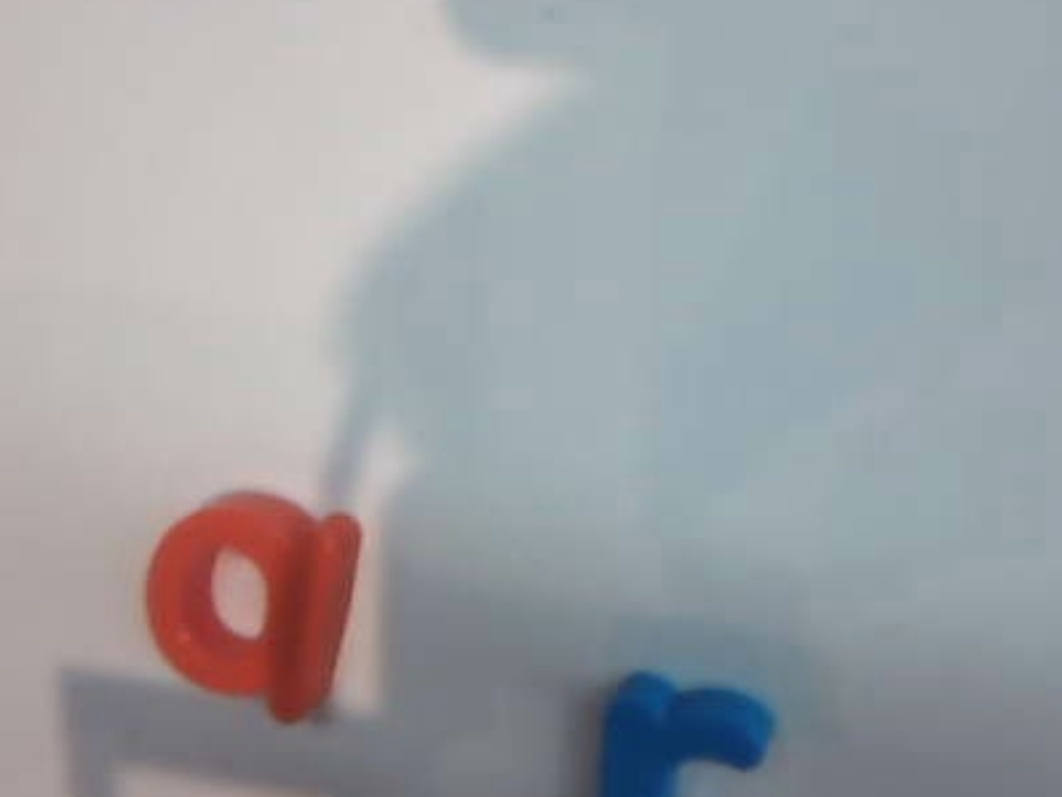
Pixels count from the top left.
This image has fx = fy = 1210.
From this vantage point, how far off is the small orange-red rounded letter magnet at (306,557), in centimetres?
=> ~13.0 cm
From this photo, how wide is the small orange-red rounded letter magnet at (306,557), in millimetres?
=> ~22 mm
